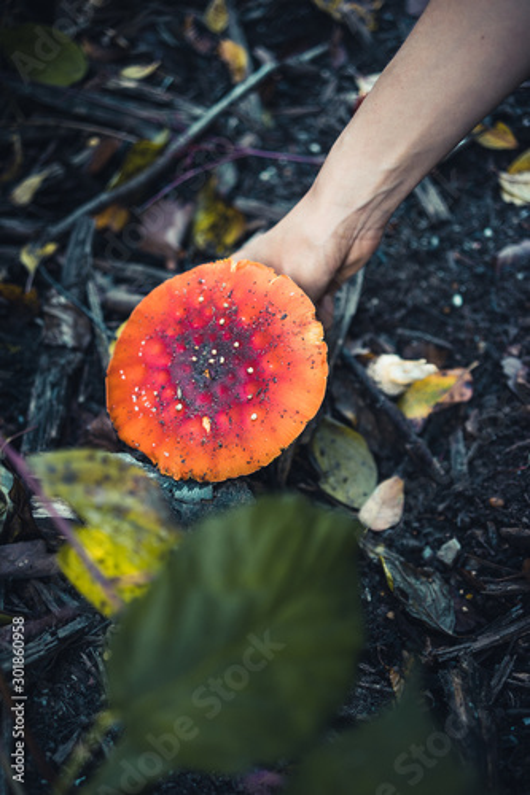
Can you tell whether the dry leaf at 344,463 is broader than 5.3 cm? (Y/N)
N.
How long is the brown fallen leaf at 436,393, measured along its longest visible side?
6.1 cm, roughly.
As seen in the photo, which lies farther from the camera: the fly agaric mushroom or the dry leaf at 344,463?
The dry leaf is further.
Could you tell me the width of the fly agaric mushroom?
Somewhere near 15.4 cm.
how far away is the brown fallen leaf at 436,393 from the camera in this shot
Maybe 52.4 cm.
Need the dry leaf at 344,463's length.
7.4 cm or so.
